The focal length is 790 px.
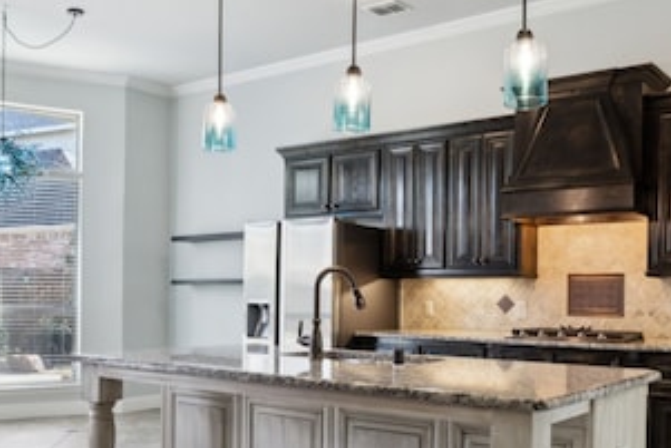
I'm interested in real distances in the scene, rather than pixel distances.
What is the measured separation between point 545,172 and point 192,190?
3.98 m

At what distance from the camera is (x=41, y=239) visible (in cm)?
742

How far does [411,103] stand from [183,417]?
12.2 feet

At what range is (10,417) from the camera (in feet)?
23.1

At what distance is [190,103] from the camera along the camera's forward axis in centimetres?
820

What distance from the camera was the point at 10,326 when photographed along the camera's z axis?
7.20 m

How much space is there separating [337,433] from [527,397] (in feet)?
3.56

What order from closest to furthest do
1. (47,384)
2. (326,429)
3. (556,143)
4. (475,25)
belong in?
1. (326,429)
2. (556,143)
3. (475,25)
4. (47,384)

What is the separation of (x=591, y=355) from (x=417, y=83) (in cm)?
277

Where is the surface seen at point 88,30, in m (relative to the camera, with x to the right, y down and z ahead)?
(-2.00, -1.55, 6.50)

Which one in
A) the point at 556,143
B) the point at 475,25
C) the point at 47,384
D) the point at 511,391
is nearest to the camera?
the point at 511,391

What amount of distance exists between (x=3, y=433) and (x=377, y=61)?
4.40 m

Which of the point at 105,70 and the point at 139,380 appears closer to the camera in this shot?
the point at 139,380

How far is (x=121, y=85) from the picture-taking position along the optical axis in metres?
7.91

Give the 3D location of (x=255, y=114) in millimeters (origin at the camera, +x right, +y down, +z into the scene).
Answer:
(-769, -1023, 7636)

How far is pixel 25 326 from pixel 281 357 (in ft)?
15.5

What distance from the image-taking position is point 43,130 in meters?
7.61

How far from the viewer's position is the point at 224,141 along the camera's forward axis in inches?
147

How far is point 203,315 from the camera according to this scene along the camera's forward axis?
7.78 metres

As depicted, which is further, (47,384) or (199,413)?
(47,384)

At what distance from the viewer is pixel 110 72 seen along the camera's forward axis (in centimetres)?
774

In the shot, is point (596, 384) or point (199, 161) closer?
point (596, 384)

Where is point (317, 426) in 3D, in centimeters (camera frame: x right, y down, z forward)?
(-7, 82, 312)
